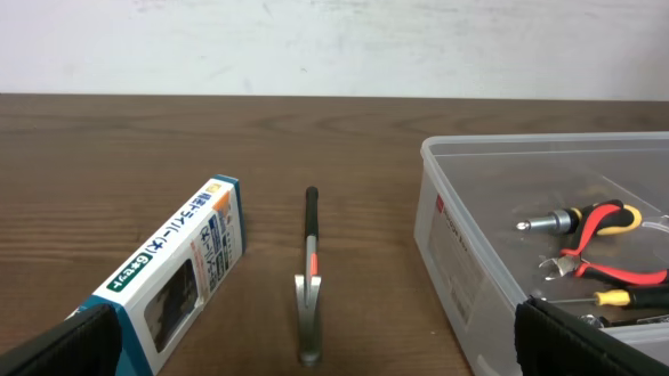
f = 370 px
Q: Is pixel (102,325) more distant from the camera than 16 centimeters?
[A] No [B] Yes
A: A
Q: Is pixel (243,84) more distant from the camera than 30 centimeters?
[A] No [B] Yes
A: B
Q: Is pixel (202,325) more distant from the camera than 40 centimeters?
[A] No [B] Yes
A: A
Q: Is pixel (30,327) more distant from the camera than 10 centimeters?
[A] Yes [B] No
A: A
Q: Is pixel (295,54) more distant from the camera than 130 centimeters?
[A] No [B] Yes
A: A
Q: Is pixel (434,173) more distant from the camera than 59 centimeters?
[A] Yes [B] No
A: B
